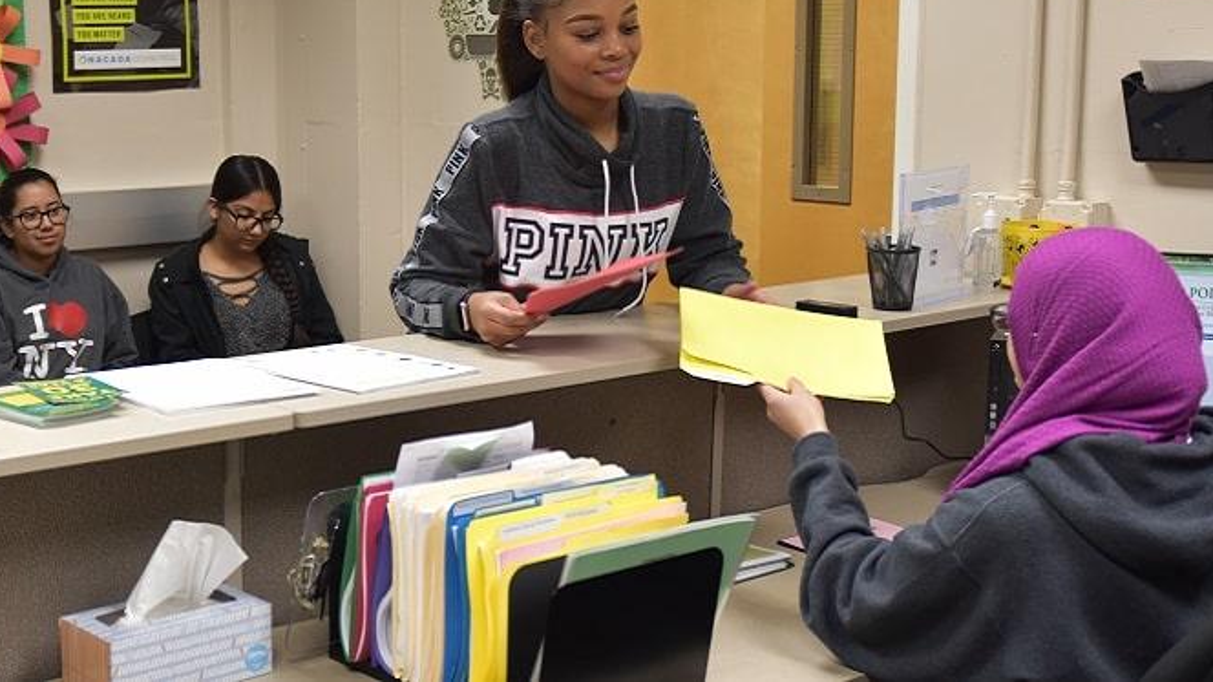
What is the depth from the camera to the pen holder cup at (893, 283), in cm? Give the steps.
Edge pixels: (893, 246), (893, 311)
Real size parallel to the image plane ≈ 10.0 cm
Size in the image = 311 - 246 = 65 px
Focal length ≈ 1710 px
Distance from the camera = focal length · real size / size in the image = 1710 · 10.0 / 65 = 263.1 cm
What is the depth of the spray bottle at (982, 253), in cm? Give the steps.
Edge pixels: (985, 207), (982, 291)
Real size parallel to the image plane ≈ 14.5 cm
Size in the image = √((985 - 982)² + (291 - 207)²) = 84 px
Distance from the camera = focal length · real size / size in the image = 1710 · 14.5 / 84 = 295.2 cm
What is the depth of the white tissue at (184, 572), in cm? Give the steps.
Edge pixels: (193, 521), (131, 624)
Real size parallel to the image plane ≈ 14.0 cm
Size in the image = √((193 - 131)² + (624 - 521)²) = 120 px
Distance from the camera = focal length · real size / size in the image = 1710 · 14.0 / 120 = 199.5 cm
